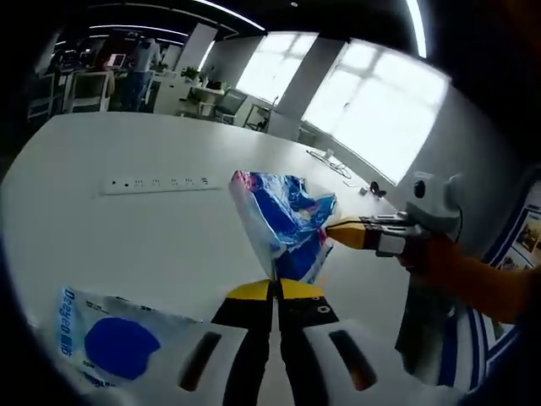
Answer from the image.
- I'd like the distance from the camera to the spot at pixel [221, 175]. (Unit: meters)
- Roughly 0.489 meters from the viewpoint.
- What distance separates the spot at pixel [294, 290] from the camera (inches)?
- I'd say 3.5 inches.
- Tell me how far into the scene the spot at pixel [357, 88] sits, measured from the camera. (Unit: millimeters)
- The camera is 2041 millimeters from the spot at pixel [357, 88].
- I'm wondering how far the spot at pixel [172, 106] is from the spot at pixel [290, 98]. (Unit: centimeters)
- The distance is about 207.0 centimeters.
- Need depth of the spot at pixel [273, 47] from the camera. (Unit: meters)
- I'd estimate 2.934 meters.
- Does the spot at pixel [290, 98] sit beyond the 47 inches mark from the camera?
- yep
